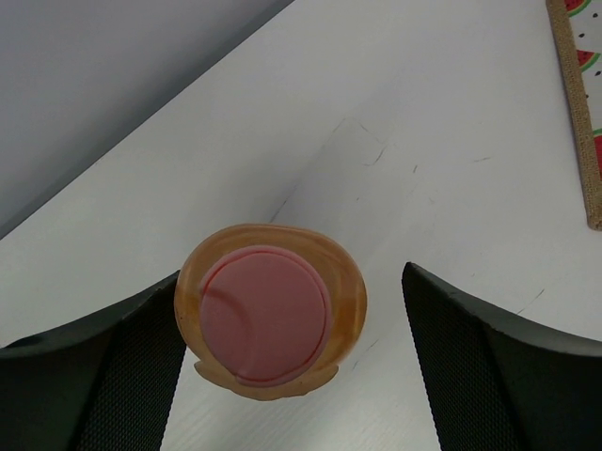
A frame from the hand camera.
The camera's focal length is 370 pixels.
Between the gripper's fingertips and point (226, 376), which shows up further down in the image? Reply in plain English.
Point (226, 376) is further down in the image.

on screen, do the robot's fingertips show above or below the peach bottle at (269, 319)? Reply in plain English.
The robot's fingertips appear above the peach bottle at (269, 319) in the shot.

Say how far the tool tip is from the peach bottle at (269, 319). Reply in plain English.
From the fingertips, the distance to the peach bottle at (269, 319) comes to 2.6 in.

